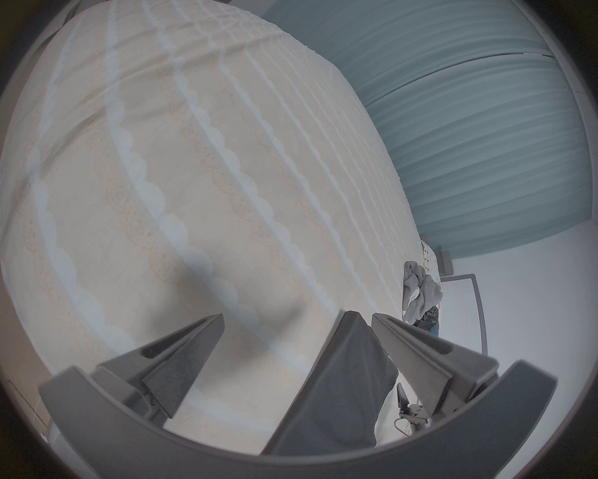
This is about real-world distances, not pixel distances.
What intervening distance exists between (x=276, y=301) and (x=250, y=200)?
95 millimetres

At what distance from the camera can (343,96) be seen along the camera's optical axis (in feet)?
1.655

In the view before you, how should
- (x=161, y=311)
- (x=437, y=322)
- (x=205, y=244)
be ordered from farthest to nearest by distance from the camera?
1. (x=437, y=322)
2. (x=205, y=244)
3. (x=161, y=311)

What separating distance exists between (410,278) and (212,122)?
634 mm

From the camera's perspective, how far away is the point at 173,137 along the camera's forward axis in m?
0.098

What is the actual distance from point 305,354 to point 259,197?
16.9 cm

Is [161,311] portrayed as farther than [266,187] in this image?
No

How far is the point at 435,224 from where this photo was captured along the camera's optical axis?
1.271 metres

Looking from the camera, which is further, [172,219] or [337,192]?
[337,192]

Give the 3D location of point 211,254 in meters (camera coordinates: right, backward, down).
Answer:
(-0.065, -0.111, 0.010)

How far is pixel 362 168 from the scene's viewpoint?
1.255ft

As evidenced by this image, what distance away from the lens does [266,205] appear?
0.508ft

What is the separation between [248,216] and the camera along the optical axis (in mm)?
139

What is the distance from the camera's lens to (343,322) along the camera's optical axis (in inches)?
7.43

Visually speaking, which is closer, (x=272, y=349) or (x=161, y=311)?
(x=161, y=311)

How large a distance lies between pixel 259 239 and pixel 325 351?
0.145m

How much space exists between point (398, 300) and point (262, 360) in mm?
432

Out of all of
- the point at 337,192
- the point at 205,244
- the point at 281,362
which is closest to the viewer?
the point at 205,244

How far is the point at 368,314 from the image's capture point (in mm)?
261

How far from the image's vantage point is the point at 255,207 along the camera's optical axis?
14.5cm

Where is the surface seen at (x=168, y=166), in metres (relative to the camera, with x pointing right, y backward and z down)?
(-0.099, -0.095, -0.056)

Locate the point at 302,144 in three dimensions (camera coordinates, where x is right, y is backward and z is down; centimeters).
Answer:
(0.6, -21.8, -14.1)

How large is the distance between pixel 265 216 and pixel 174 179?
0.276ft
